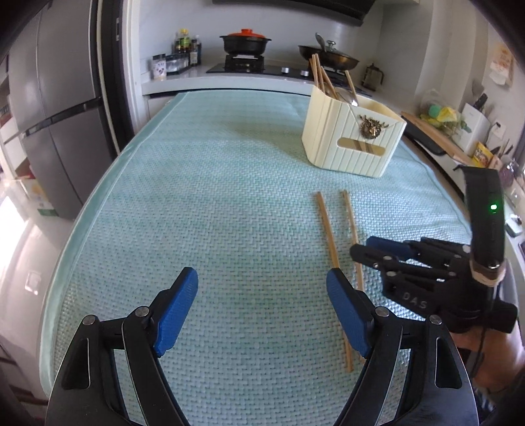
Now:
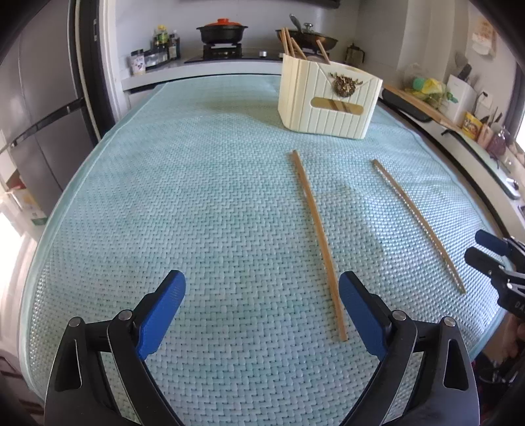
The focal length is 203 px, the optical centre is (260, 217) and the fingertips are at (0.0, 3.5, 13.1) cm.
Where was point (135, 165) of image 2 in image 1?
[162, 191]
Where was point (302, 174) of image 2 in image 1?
[325, 218]
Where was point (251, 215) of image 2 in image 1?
[279, 259]
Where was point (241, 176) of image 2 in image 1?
[269, 217]
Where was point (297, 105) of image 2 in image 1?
[324, 143]
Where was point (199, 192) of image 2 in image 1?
[230, 231]
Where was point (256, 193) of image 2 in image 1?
[284, 237]
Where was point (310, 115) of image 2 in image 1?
[335, 154]
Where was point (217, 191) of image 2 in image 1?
[248, 231]
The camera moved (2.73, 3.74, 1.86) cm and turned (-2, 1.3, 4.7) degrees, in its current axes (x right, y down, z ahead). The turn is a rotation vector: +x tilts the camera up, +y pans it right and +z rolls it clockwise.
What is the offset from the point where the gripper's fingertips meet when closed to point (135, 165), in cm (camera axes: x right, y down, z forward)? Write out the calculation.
Match in image 1: (162, 191)
Lens distortion: too large to triangulate
Estimated depth ≈ 23.8 cm
Right of the camera ≈ -17.5 cm
Down from the camera ≈ -7.1 cm
From the fingertips = (right, down, depth) - fingertips = (-17.5, -7.1, 23.8) - (0.0, 3.5, 13.1) = (-17.5, -10.6, 10.7) cm
Between the fingers? no
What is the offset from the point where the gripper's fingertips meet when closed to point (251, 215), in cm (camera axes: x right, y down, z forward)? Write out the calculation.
Match in image 1: (279, 259)
Lens distortion: small
With the camera's turn undone = (279, 259) rotated by (2, -1.3, -4.7) degrees = (277, 250)
Disparity in y = 250 - 215 = 35 px
Pixels from centre = 250 - 217 = 33 px
Depth = (focal length · move down - pixels from centre · move ahead) / disparity = (203 · 3.74 - 33 · 1.86) / 35 = (759.22 - 61.38) / 35 = 697.84 / 35 = 19.9 cm
Right of the camera = (x - centre x) · depth / focal length = (251 - 260) · 19.9 / 203 = -0.9 cm
Down from the camera = (y - centre y) · depth / focal length = (215 - 217) · 19.9 / 203 = -0.2 cm
From the fingertips = (right, down, depth) - fingertips = (-0.9, -0.2, 19.9) - (0.0, 3.5, 13.1) = (-0.9, -3.7, 6.8) cm
Between the fingers? no
